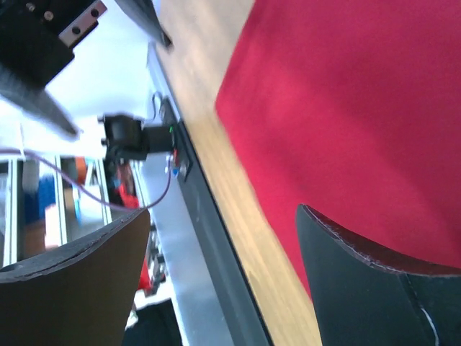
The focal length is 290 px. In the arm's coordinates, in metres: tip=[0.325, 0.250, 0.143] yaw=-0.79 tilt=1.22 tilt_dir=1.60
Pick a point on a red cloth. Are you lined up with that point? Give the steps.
Red cloth: at (360, 108)
Spot straight below the gripper: (363, 188)
Offset right in the image ≈ -0.007 m
Offset up in the image ≈ 0.055 m
Image right, in the arm's axes = (cos(yaw), sin(yaw)) = (cos(-0.79), sin(-0.79)) = (0.704, -0.710)
Image up, in the arm's axes = (-sin(yaw), cos(yaw)) = (0.710, 0.704)
Move = offset right * image right + offset up * image up = -0.007 * (0.704, -0.710) + 0.055 * (0.710, 0.704) = (0.034, 0.044) m
New position = tip + move = (0.325, 0.250) + (0.034, 0.044) = (0.359, 0.294) m
Length of the move = sqrt(0.034^2 + 0.044^2) = 0.056 m
Lined up (within 0.02 m)? 0.056 >= 0.02, so no
